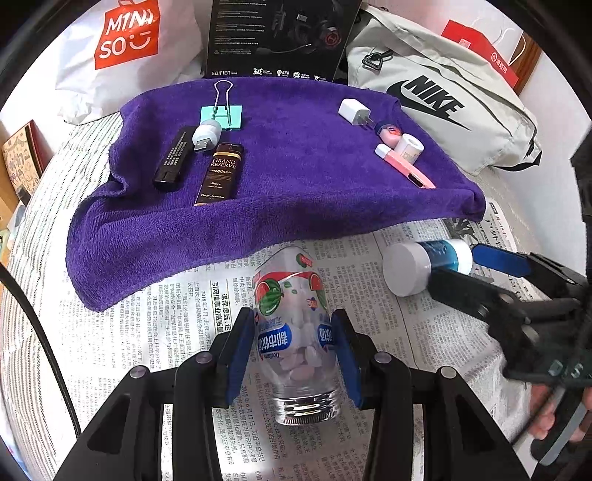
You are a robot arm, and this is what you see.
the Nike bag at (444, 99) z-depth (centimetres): 22
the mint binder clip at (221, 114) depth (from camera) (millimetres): 183
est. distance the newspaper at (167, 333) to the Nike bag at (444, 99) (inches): 17
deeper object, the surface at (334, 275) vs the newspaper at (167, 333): surface at (334, 275)
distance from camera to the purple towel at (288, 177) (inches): 7
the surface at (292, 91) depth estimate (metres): 0.23
